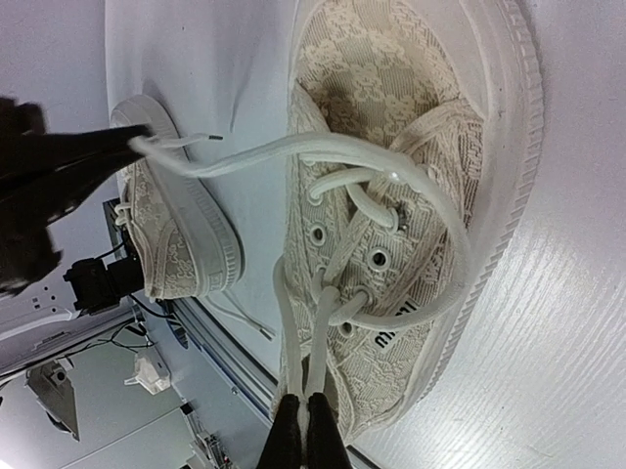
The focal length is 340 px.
Seen from the camera, the spot at pixel 53,398 lies at a depth of 0.636 m.
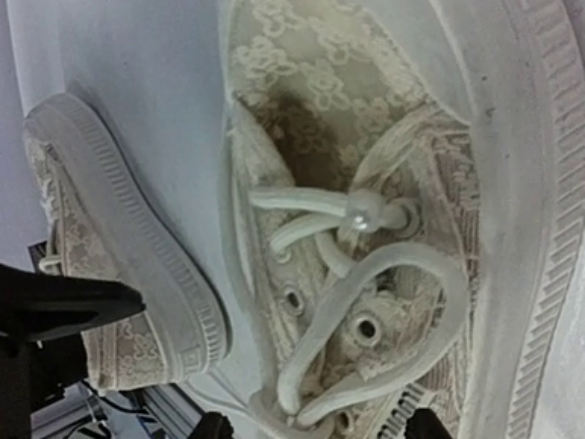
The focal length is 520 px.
Seen from the camera, the spot at pixel 426,29 lies at a depth of 0.093 m.
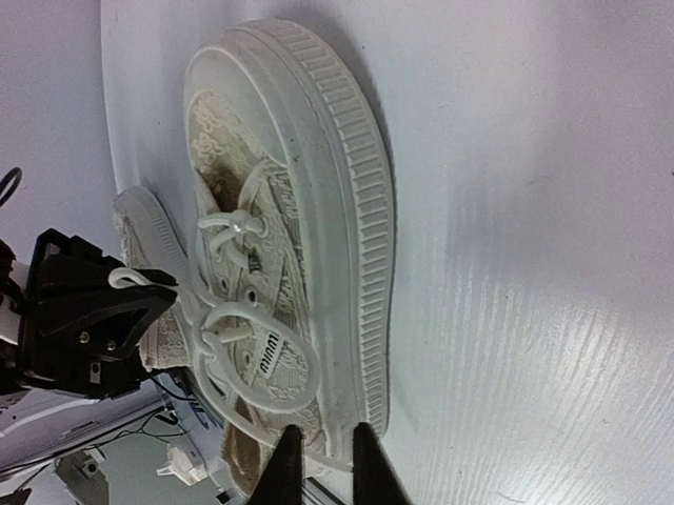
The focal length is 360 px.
Seen from the camera, the spot at pixel 468,485 lies at a depth of 0.160 m.
